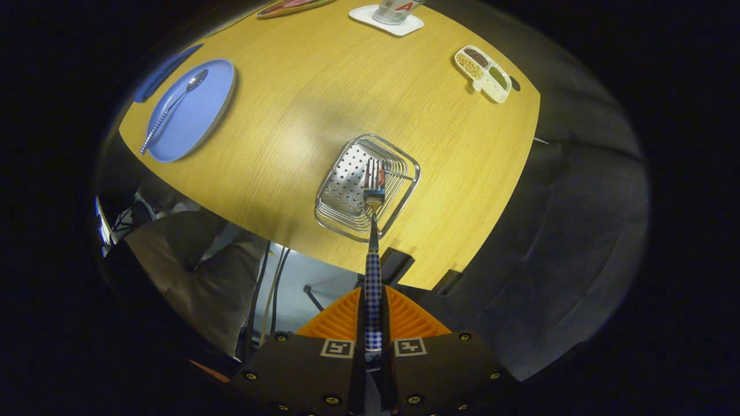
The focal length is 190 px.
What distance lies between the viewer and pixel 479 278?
37.3 centimetres

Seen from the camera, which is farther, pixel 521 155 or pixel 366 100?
pixel 521 155

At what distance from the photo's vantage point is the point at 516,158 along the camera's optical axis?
0.321m

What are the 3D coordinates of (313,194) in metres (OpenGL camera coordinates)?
(-0.087, 0.027, -0.252)

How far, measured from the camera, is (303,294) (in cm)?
91.3

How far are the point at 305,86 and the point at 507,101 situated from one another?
423 millimetres

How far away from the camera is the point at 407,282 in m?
0.333

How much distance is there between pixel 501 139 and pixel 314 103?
36.0 cm

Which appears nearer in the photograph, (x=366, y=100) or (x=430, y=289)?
(x=366, y=100)

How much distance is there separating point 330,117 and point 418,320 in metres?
0.273

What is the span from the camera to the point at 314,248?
0.275 metres

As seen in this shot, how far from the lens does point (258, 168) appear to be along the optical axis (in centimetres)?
22.0

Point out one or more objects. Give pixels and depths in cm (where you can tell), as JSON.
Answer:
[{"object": "table", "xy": [300, 86], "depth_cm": 19.2}, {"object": "wire cutlery holder", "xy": [341, 190]}, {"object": "blue plate", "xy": [199, 118]}, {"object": "flat dish", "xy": [289, 6]}, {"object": "white coaster", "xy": [406, 29]}]

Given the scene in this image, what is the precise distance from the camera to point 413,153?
0.265 metres

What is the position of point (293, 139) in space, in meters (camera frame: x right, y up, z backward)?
(-0.111, 0.112, -0.220)

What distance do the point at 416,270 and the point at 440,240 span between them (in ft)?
0.258

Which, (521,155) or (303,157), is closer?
(303,157)

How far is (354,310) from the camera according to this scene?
101 mm
